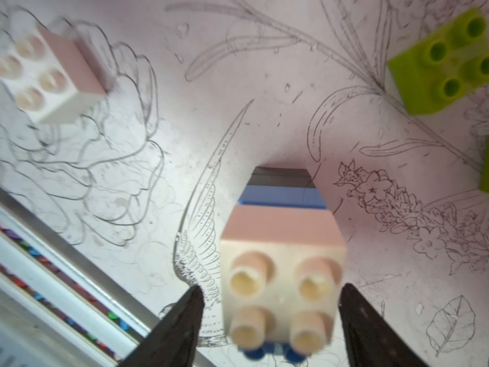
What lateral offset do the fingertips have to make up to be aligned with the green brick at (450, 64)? 8.0 cm right
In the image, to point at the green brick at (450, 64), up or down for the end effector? up
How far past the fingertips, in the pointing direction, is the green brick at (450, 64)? 4.2 cm
